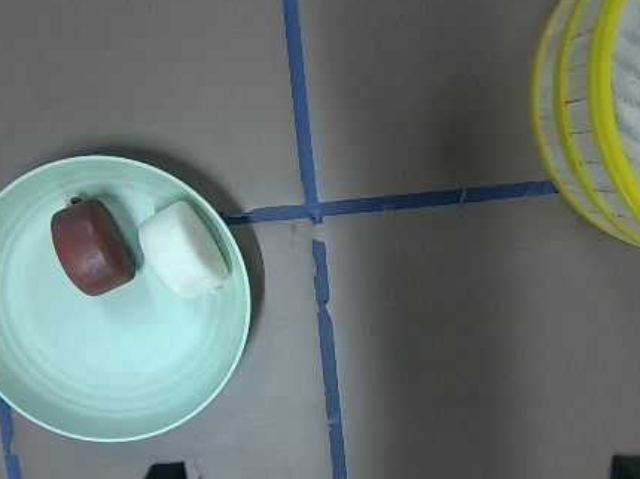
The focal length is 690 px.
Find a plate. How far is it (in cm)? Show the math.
Location: (113, 377)
Edge pixels: (3, 399), (203, 199)
Size in the image = √((203 − 3)² + (399 − 199)²) = 283 px
Actual size ≈ 19.8 cm
Depth = focal length × actual size / size in the image = 690 × 19.8 / 283 = 48.3 cm
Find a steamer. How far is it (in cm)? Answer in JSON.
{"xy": [573, 140], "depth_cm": 39.6}
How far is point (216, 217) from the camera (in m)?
0.46
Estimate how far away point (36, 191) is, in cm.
46.7
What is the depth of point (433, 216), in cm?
48.6
